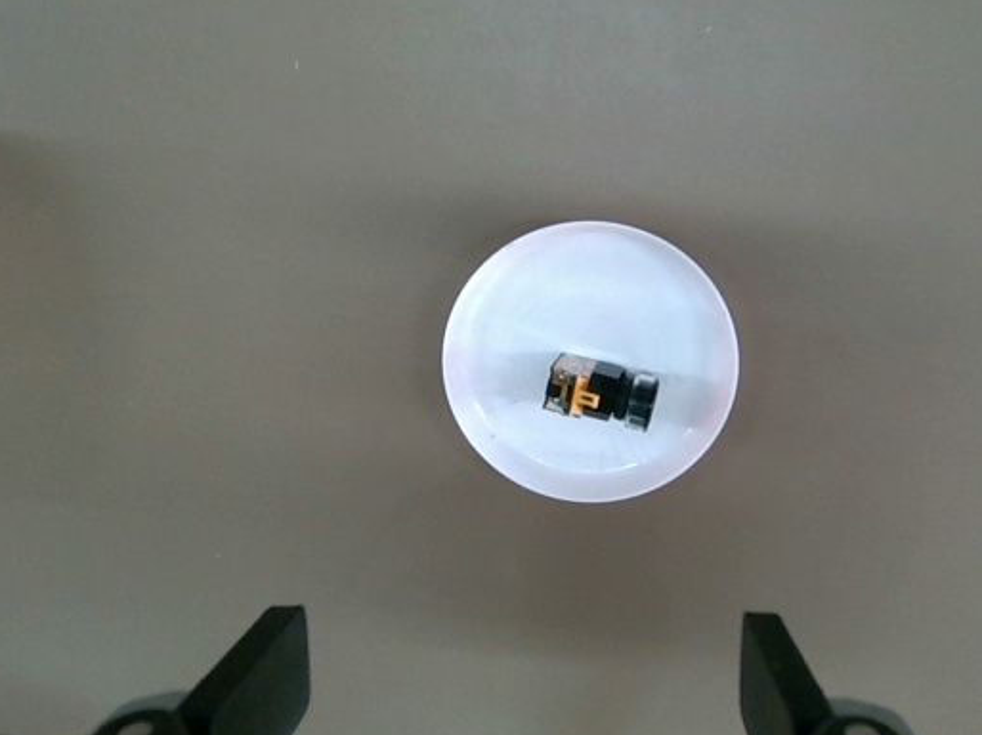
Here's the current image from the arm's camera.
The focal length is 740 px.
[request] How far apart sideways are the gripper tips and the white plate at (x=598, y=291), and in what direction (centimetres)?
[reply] right by 2.6cm
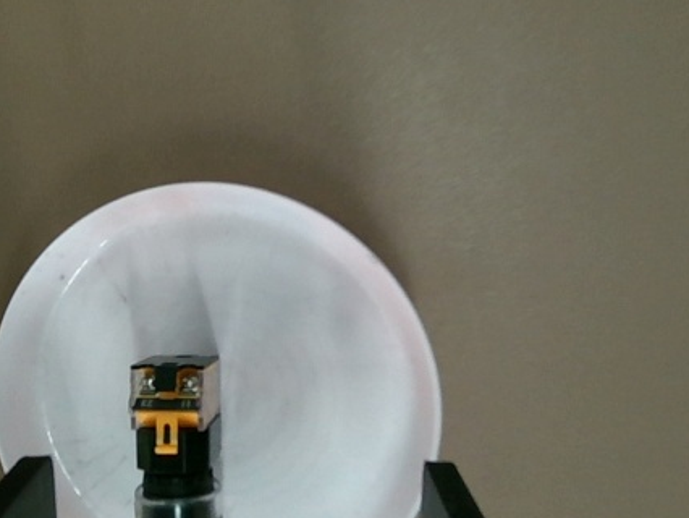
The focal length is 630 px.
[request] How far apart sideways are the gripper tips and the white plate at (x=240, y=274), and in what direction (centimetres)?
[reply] left by 0.7cm
